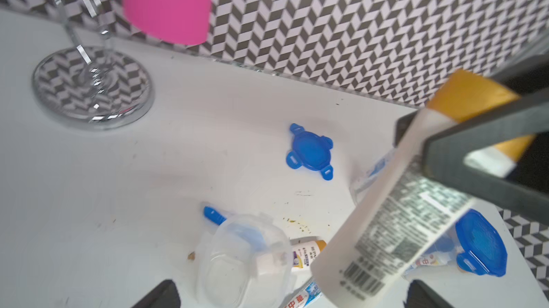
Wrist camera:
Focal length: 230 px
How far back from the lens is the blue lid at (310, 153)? Approx. 47.3 centimetres
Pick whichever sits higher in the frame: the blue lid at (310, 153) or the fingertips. The blue lid at (310, 153)
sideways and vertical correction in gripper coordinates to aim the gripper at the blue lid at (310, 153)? Right 6.0 centimetres and down 12.4 centimetres
